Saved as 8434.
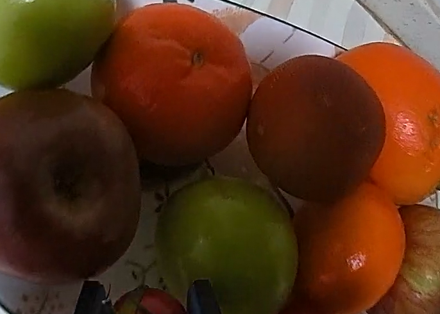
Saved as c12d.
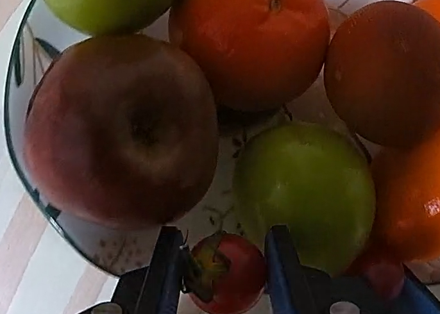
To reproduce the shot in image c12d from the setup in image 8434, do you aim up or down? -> down
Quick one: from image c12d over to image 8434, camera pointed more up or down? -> up
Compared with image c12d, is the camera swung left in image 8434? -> no
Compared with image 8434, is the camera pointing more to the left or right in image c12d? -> left
